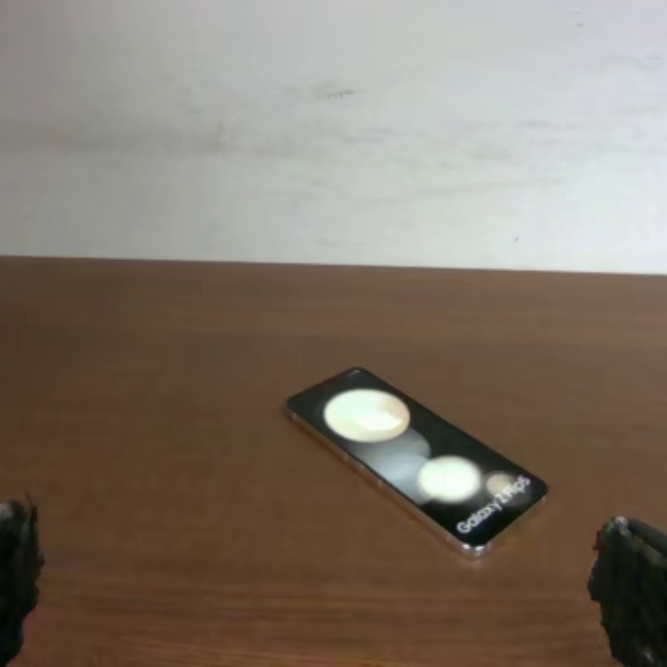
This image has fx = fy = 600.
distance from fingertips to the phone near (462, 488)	26.7 cm
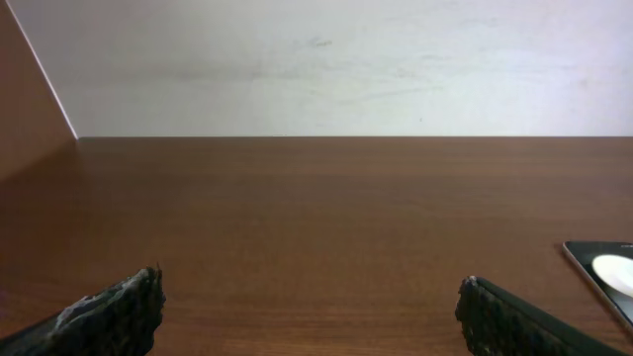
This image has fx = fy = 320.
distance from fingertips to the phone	37.2 cm
